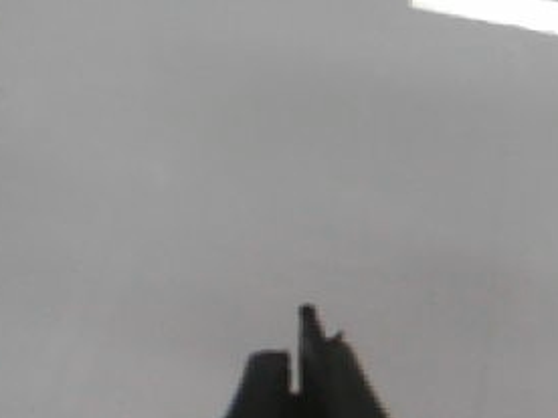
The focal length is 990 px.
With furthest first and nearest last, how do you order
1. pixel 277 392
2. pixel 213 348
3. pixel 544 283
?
pixel 213 348
pixel 544 283
pixel 277 392

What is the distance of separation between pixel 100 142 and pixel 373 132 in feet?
0.32

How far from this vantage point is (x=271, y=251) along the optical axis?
1.142 feet

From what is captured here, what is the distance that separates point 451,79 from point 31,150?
152 mm

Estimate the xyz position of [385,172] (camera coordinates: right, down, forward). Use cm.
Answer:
(3.6, -1.2, 33.7)

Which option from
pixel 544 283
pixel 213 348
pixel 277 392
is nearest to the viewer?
pixel 277 392

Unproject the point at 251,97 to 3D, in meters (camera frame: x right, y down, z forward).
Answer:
(-0.009, -0.038, 0.342)

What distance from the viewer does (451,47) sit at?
327 mm

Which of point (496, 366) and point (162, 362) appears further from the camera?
point (162, 362)

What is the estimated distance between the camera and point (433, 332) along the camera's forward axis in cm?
34.0

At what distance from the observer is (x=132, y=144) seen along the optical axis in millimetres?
353

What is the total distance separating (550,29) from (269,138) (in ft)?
0.33

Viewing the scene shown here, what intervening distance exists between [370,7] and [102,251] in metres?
0.13

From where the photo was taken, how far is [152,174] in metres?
0.35

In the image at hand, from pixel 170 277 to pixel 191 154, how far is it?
4.5 cm

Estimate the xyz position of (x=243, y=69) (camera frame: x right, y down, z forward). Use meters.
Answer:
(-0.012, -0.048, 0.342)

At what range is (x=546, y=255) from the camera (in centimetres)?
33.0

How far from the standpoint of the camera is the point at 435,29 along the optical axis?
32.7 cm

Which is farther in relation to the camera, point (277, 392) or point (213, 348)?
point (213, 348)

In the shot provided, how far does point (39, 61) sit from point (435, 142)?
0.14 m

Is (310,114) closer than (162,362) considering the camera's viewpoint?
Yes

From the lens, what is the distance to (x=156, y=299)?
0.36 meters

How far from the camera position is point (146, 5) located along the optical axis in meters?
0.35
